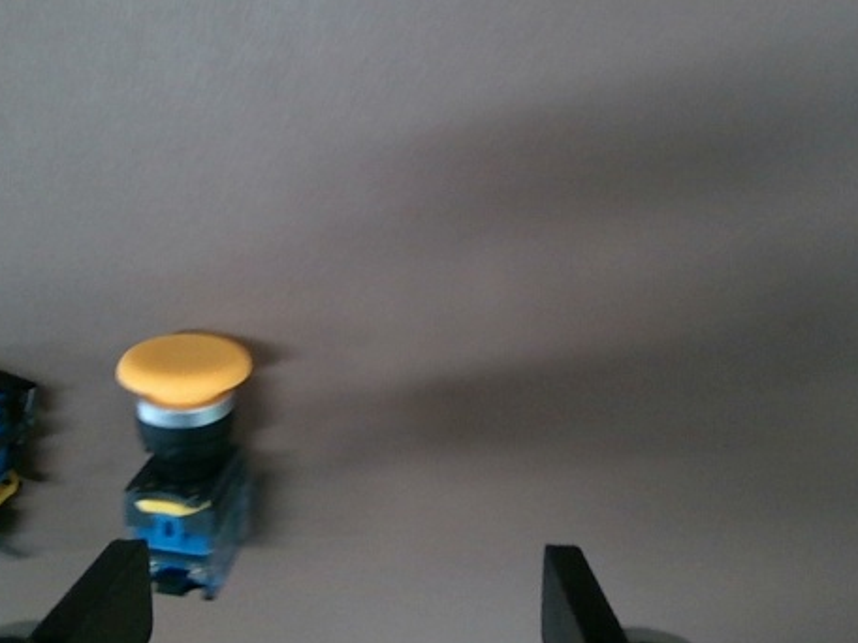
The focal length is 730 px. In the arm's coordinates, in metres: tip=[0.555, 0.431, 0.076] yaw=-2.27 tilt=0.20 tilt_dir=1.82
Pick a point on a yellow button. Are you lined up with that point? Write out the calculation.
Yellow button: pixel (175, 369)
Where the gripper would land: (392, 418)
Offset right in the picture ~ -0.061 m
Offset up in the picture ~ 0.026 m
Picture right, in the arm's axes = (cos(yaw), sin(yaw)) = (cos(-2.27), sin(-2.27)) = (-0.644, -0.765)
Picture up, in the arm's axes = (-sin(yaw), cos(yaw)) = (0.765, -0.644)
Move = offset right * picture right + offset up * picture up = -0.061 * (-0.644, -0.765) + 0.026 * (0.765, -0.644) = (0.059, 0.030) m
New position = tip + move = (0.555, 0.431) + (0.059, 0.030) = (0.614, 0.461) m
Distance to move = sqrt(0.059**2 + 0.030**2) = 0.066 m
Lined up (within 0.02 m)? 0.066 >= 0.02, so no
